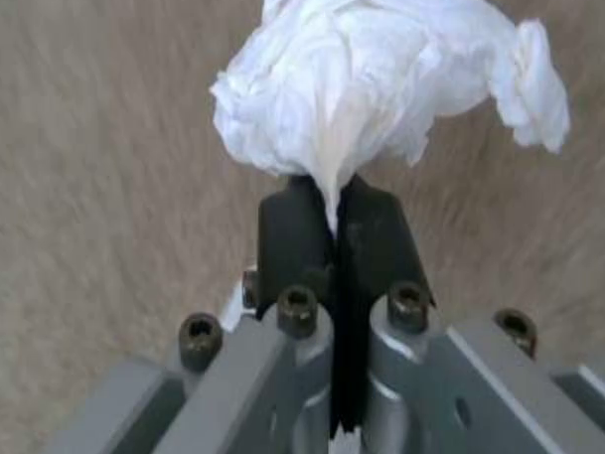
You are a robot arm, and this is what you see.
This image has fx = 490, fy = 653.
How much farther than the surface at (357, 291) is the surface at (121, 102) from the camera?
approximately 0.08 metres
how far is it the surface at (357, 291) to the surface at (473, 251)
approximately 0.09 metres
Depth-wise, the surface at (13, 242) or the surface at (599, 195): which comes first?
the surface at (599, 195)
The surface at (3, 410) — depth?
approximately 0.20 metres
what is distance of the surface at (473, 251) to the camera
approximately 0.18 metres
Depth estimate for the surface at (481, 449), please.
approximately 0.08 metres
